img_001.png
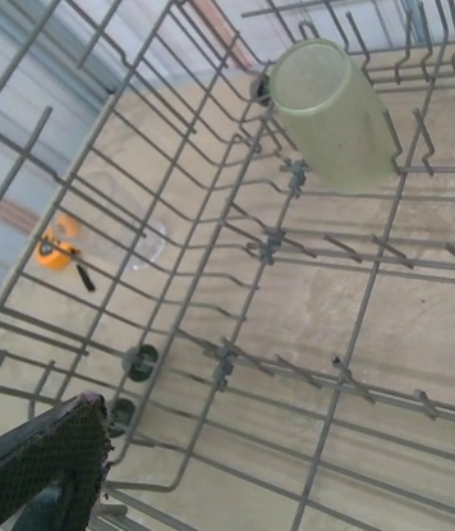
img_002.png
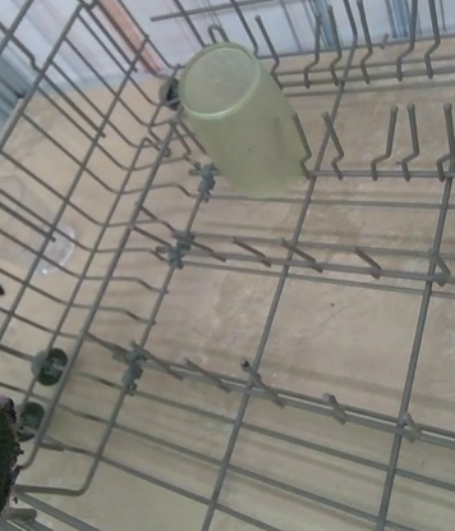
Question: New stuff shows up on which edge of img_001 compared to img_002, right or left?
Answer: Left

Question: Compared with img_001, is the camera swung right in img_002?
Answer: Yes

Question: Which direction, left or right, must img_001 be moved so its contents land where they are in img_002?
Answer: Left

